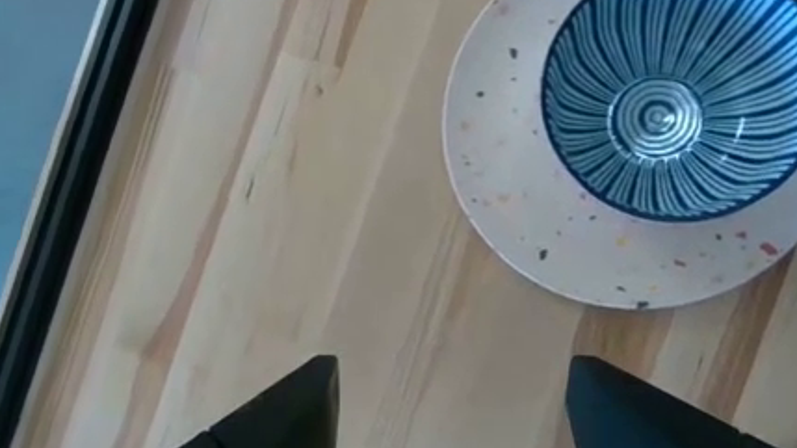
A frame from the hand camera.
[request] Am I to the right of the bowl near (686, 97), meaning I should slide left? Yes or no?
[reply] no
[request] Does the robot need to move its hand up or down, as its camera sees things, to point at the bowl?
[reply] It's up.
[request] How far is it, along the gripper's heading, from the fingertips to the bowl? In cm, please.
[reply] The bowl: 20.8 centimetres.
